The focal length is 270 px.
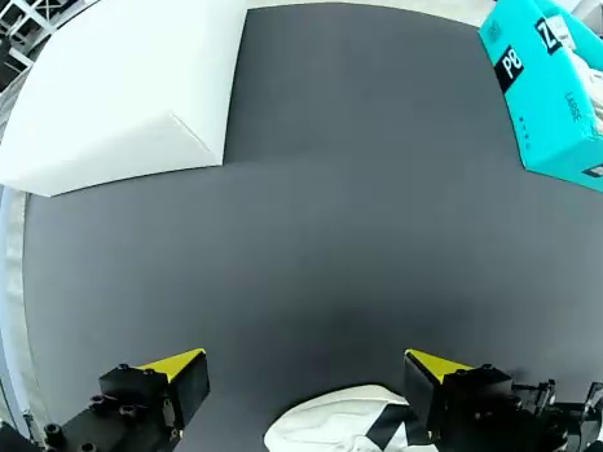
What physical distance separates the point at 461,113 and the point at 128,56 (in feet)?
1.319

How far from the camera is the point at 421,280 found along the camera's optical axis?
11.13 inches

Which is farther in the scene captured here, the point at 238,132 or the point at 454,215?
the point at 238,132

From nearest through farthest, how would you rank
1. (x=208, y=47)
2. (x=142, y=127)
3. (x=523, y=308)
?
(x=142, y=127), (x=208, y=47), (x=523, y=308)

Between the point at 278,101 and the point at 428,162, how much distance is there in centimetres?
20.0

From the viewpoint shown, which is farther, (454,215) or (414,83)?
(414,83)

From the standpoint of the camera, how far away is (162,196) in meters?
0.319

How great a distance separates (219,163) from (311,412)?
29.9 cm

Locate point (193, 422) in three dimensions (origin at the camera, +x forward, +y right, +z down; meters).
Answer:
(0.276, -0.149, 0.260)

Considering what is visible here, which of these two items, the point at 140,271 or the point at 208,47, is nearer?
the point at 208,47

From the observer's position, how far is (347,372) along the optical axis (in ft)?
0.900

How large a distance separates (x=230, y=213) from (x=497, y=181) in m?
0.342

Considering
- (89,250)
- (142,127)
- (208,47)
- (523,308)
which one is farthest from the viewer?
(89,250)

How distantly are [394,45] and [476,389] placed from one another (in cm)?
42.6

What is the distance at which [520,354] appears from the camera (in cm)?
25.5

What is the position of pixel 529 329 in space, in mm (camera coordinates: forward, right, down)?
(259, 318, 134)

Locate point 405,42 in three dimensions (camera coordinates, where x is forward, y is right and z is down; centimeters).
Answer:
(32.7, 15.5, -28.6)

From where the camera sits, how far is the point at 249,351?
11.24 inches

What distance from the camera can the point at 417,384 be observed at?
84mm

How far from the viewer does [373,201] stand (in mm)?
299

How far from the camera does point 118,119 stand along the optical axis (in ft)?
0.591

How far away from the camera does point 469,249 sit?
28.2 cm

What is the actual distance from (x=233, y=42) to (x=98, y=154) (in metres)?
0.226
